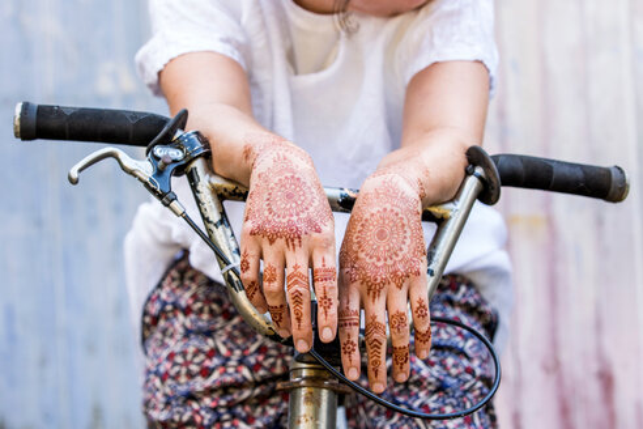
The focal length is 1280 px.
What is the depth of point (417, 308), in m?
1.14
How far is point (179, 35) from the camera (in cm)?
144.1
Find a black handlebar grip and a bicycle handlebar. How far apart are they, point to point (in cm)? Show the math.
Black handlebar grip: at (86, 124), depth ≈ 124.0 cm
Bicycle handlebar: at (154, 123), depth ≈ 124.5 cm
Gap in the image plane ≈ 6.5 cm
Depth gap = 124.5 - 124.0 = 0.5 cm
Straight-line distance = √(gap in the image plane² + depth gap²) = √(6.5² + 0.5²) = 6.5 cm
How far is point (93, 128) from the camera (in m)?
1.24
